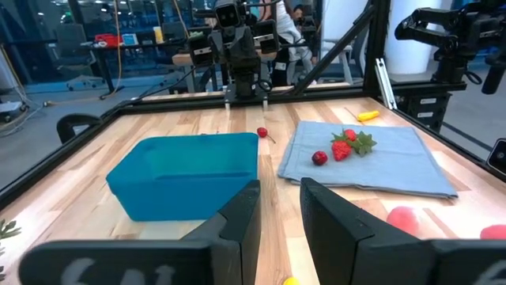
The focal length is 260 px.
Would a depth camera at this viewpoint give the small red plastic strawberry at 341,150 a greater depth reading than the pink ball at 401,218? -> Yes
Would the pink ball survive a crop that discards the left half of the image? -> Yes
